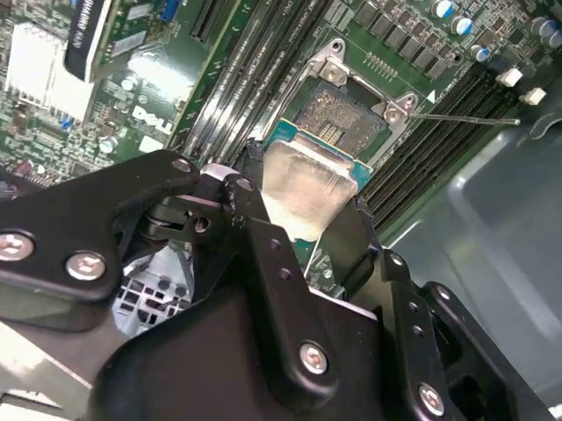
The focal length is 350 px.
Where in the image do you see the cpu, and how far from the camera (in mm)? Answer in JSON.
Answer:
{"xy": [301, 186], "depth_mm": 146}

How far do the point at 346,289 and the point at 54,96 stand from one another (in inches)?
7.93

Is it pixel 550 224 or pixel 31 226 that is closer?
pixel 31 226

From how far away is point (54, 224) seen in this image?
65 mm

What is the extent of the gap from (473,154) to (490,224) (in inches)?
2.11

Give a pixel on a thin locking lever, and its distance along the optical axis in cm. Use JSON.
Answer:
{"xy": [465, 117], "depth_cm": 21.1}

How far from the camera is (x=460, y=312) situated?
0.105m

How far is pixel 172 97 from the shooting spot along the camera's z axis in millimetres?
212

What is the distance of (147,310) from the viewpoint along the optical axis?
29.9 cm

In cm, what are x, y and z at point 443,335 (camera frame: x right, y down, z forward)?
(4.9, 3.8, 10.3)

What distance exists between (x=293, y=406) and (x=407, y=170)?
20.0 cm

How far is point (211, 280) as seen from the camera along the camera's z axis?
0.322 feet

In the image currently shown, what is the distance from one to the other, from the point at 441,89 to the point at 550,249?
0.105 meters

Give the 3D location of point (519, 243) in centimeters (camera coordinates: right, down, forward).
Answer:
(12.6, 1.8, 18.1)

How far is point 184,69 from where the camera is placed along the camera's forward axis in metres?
0.203

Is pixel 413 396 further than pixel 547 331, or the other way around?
pixel 547 331

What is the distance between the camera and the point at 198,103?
197 mm

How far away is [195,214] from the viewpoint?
0.104 m
